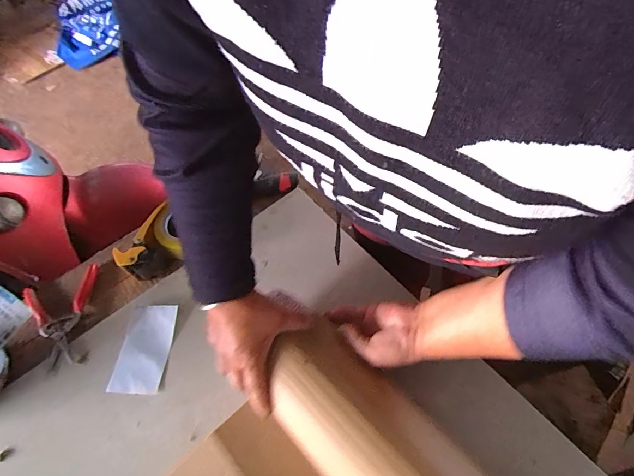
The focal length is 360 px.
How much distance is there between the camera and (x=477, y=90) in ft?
0.49

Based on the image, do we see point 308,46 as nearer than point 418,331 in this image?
Yes

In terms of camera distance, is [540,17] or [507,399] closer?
[540,17]

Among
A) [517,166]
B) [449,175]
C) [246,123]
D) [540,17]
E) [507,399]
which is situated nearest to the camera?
[540,17]

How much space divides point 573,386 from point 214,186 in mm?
1253

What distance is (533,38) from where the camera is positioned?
126 mm

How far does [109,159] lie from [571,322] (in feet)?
7.42

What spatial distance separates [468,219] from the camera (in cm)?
19.9

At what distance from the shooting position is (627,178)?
133mm

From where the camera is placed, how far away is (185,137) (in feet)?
1.10

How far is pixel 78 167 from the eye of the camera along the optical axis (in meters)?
1.87

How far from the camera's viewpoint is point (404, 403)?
0.42 meters

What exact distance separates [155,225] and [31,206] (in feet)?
1.25

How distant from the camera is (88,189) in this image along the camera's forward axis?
3.212 ft

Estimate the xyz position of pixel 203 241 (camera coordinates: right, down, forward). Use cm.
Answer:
(-11.1, 0.3, 36.1)

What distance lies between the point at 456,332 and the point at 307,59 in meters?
0.29

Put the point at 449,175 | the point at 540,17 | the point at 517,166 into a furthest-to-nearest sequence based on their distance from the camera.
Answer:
the point at 449,175, the point at 517,166, the point at 540,17

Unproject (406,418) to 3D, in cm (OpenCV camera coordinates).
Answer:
(10.3, 20.6, 40.4)

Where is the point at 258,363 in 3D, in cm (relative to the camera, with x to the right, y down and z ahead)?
(-6.5, 14.2, 41.1)

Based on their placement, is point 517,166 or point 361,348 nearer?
point 517,166

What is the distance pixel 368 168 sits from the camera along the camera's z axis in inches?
8.75

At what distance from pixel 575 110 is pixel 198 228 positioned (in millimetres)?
317

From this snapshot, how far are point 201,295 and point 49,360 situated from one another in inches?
14.58
